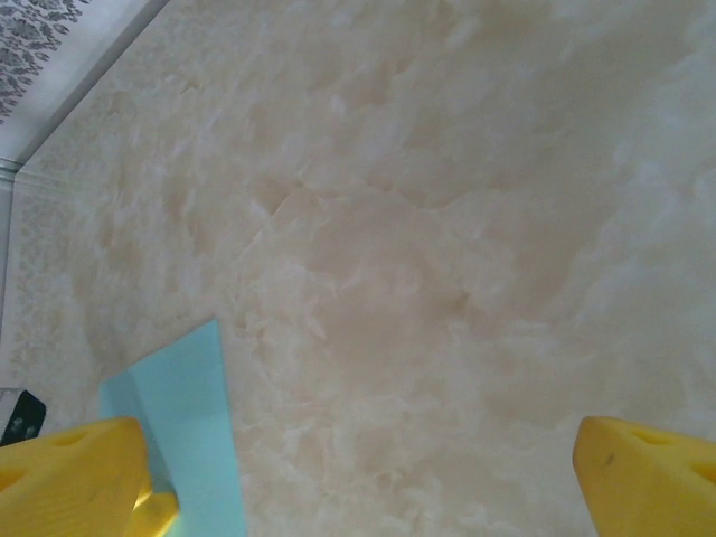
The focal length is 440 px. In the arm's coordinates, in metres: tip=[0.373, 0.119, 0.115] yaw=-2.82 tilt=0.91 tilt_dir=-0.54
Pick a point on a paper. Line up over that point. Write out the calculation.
Paper: at (172, 391)
Where the gripper would land: (529, 401)
Offset right in the image ≈ -0.266 m
Offset up in the image ≈ -0.006 m (measured parallel to the ground, though from here the point appears above the landing spot)
Image right, in the arm's axes = (cos(yaw), sin(yaw)) = (cos(-2.82), sin(-2.82)) = (-0.949, -0.316)
Image up, in the arm's axes = (-sin(yaw), cos(yaw)) = (0.316, -0.949)
Move = offset right · image right + offset up · image up = -0.266 · (-0.949, -0.316) + (-0.006) · (0.316, -0.949) = (0.251, 0.090) m
New position = tip + move = (0.373, 0.119) + (0.251, 0.090) = (0.624, 0.209) m
Distance to move = √(0.251² + 0.090²) = 0.267 m
Already lined up (within 0.02 m)? 0.267 ≥ 0.02, so no
